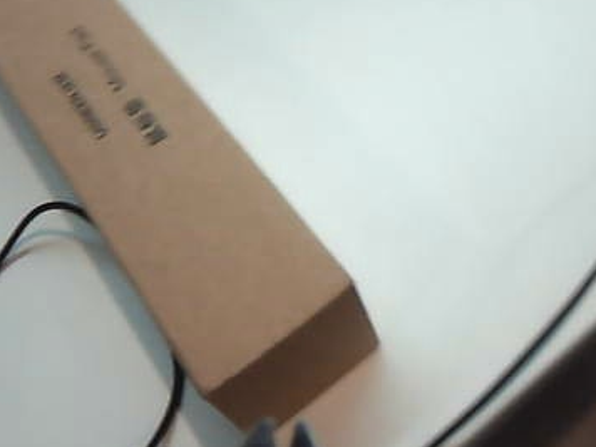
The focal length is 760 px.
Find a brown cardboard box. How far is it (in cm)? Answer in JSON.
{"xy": [262, 315], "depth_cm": 27.3}
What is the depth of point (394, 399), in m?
0.317
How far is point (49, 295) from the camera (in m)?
0.362
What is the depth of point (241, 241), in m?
0.290
